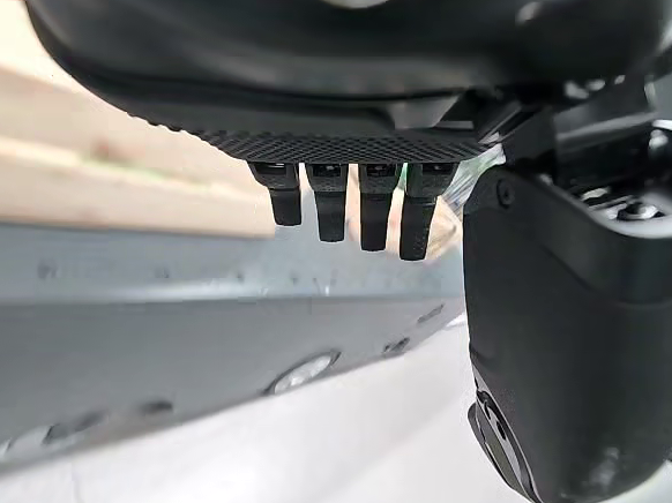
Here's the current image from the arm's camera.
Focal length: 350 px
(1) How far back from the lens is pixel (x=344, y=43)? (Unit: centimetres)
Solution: Roughly 5.0 centimetres.
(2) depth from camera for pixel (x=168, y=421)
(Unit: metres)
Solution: Roughly 0.601 metres.
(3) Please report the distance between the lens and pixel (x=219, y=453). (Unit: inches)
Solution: Roughly 25.8 inches.
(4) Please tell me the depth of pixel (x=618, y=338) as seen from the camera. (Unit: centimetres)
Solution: Roughly 5.8 centimetres.
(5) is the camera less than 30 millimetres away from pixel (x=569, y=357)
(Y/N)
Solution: N.
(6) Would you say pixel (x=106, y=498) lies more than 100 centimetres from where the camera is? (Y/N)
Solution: N.
